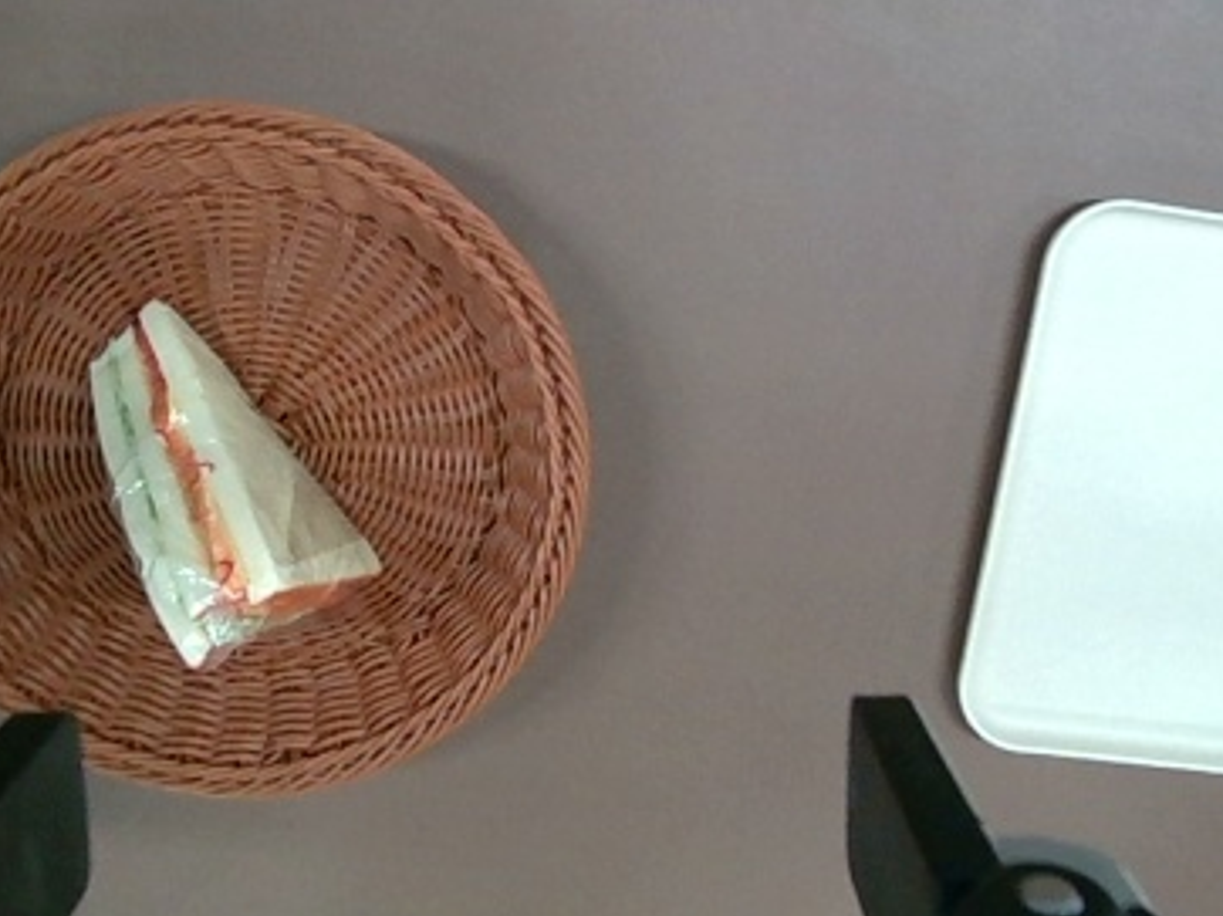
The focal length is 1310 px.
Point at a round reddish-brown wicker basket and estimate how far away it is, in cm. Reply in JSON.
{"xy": [461, 302], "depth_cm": 56.4}
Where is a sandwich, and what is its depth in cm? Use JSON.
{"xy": [217, 488], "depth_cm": 48.9}
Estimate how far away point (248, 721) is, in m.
0.574
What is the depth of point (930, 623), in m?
0.617
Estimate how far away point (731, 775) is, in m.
0.626
